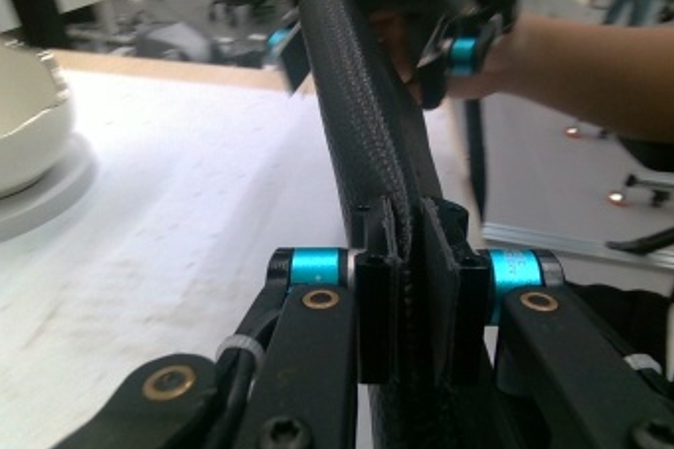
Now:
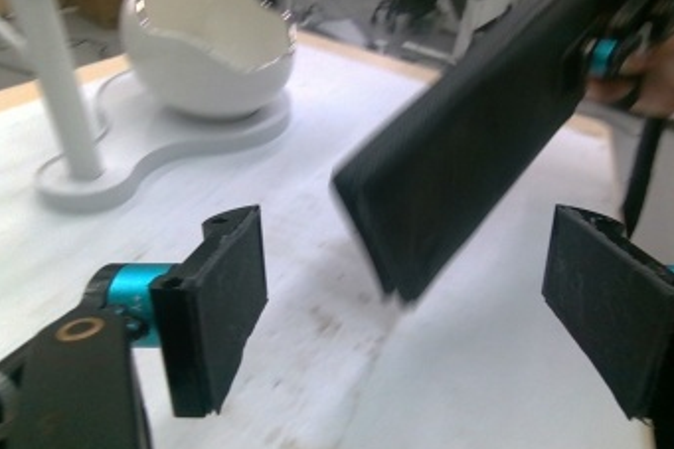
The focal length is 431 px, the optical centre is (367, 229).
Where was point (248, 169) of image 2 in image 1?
[46, 248]
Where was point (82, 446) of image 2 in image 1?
on the gripper
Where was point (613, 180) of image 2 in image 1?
[454, 151]
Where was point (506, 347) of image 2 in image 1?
hidden
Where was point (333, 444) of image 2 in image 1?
out of view
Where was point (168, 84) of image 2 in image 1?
out of view
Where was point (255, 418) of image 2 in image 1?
out of view
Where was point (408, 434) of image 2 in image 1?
out of view
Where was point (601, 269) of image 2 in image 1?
on the gripper
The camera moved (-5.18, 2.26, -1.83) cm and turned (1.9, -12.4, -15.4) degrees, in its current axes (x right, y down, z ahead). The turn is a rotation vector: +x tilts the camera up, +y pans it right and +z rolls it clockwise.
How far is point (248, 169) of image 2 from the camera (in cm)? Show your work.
Match in image 1: (46, 248)
Lens distortion: small
Without the rotation = (46, 248) rotated by (-1.9, 12.4, 15.4) degrees = (176, 195)
Shift in x = 176 - 248 = -72 px
Pixels from centre = 176 - 367 = -191 px
Depth = (focal length * move right - pixels from centre * move ahead) / shift = (431 * (-5.18) - (-191) * (-1.83)) / (-72) = (-2232.58 - 349.53) / (-72) = -2582.11 / (-72) = 35.9 cm
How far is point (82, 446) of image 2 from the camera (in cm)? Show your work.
Match in image 1: it moves with the camera, so can't triangulate
Depth ~ 4.8 cm
